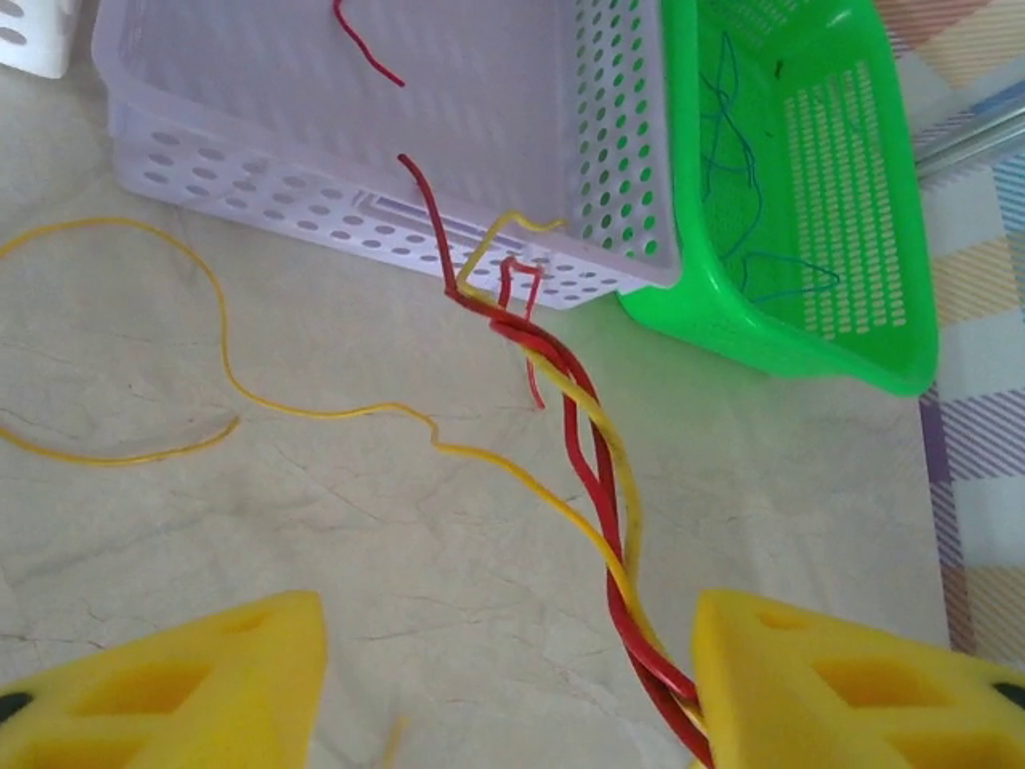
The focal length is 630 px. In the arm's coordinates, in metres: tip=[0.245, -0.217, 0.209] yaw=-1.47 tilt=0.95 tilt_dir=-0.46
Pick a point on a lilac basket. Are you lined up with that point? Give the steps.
Lilac basket: pixel (625, 193)
Going straight down, the gripper lands at: (208, 602)
Error right in the picture: about 0.181 m
Error up in the picture: about 0.218 m
Picture right, in the arm's axes = (cos(yaw), sin(yaw)) = (cos(-1.47), sin(-1.47)) = (0.101, -0.995)
Picture up, in the arm's axes = (-sin(yaw), cos(yaw)) = (0.995, 0.101)
Move = error right * picture right + error up * picture up = 0.181 * (0.101, -0.995) + 0.218 * (0.995, 0.101) = (0.235, -0.158) m
New position = tip + move = (0.245, -0.217) + (0.235, -0.158) = (0.480, -0.375) m
Length of the move = sqrt(0.235^2 + (-0.158)^2) = 0.283 m
Lined up (within 0.02 m)? 0.283 >= 0.02, so no
